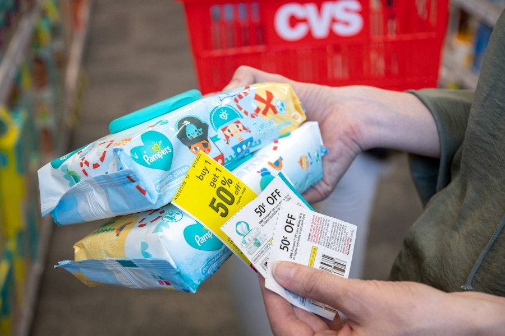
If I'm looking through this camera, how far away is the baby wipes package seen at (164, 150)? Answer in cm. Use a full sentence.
The baby wipes package seen at (164, 150) appears at a camera distance of 52.6 cm.
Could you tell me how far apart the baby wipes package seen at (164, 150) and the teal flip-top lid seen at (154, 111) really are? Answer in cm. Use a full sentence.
Taking depth into account, the baby wipes package seen at (164, 150) and the teal flip-top lid seen at (154, 111) are 5.1 cm apart.
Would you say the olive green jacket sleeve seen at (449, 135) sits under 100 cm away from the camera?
Yep.
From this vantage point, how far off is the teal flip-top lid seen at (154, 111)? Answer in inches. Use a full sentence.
Seen from the camera, the teal flip-top lid seen at (154, 111) lies at a depth of 22.3 in.
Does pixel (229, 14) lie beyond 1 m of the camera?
Nope.
